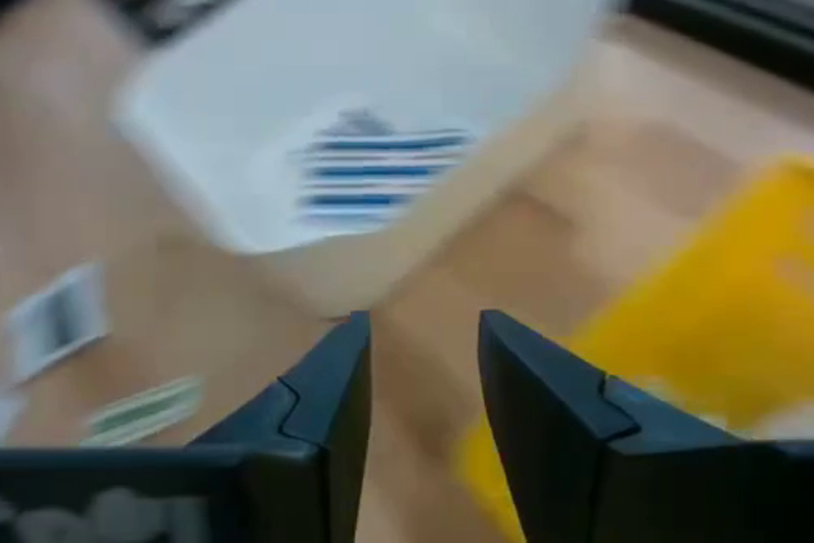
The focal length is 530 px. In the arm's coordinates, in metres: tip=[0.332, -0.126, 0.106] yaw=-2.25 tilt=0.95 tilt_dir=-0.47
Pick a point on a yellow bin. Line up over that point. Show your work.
Yellow bin: at (753, 303)
Where the gripper would land: (495, 447)
Error right in the picture ~ 0.104 m
Error up in the picture ~ 0.047 m
Picture right, in the arm's axes = (cos(yaw), sin(yaw)) = (cos(-2.25), sin(-2.25)) = (-0.628, -0.778)
Picture up, in the arm's axes = (-sin(yaw), cos(yaw)) = (0.778, -0.628)
Move = error right * picture right + error up * picture up = 0.104 * (-0.628, -0.778) + 0.047 * (0.778, -0.628) = (-0.029, -0.110) m
New position = tip + move = (0.332, -0.126) + (-0.029, -0.110) = (0.303, -0.236) m
Distance to move = sqrt((-0.029)**2 + (-0.110)**2) = 0.114 m
Lined up before the move (within 0.02 m)? 0.114 >= 0.02, so no
